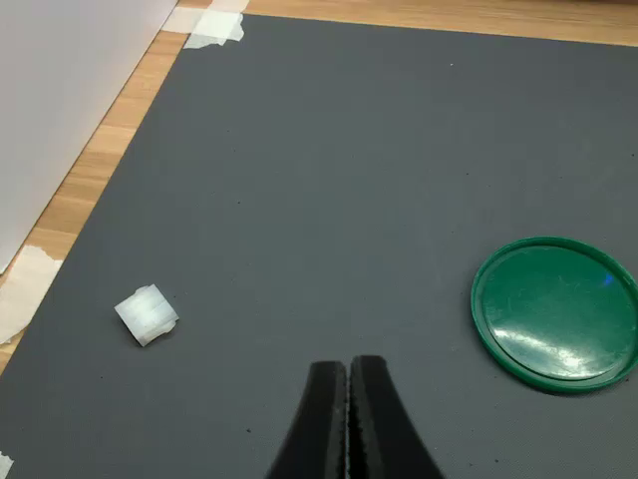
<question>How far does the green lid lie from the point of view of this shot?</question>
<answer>0.32 metres.</answer>
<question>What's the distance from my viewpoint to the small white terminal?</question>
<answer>0.33 metres.</answer>
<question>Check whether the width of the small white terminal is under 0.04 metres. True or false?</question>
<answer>True.</answer>
